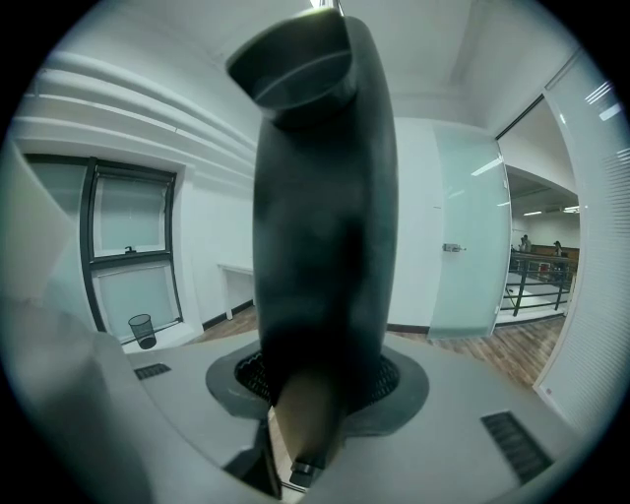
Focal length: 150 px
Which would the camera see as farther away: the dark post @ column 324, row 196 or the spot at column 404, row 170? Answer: The spot at column 404, row 170.
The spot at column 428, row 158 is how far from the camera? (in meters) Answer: 1.20 m.
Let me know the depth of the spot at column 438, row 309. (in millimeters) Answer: 1286 mm.
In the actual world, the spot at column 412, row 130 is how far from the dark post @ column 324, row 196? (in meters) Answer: 2.08 m.
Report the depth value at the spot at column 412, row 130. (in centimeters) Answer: 121 cm.
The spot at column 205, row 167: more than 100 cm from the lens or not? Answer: Yes.
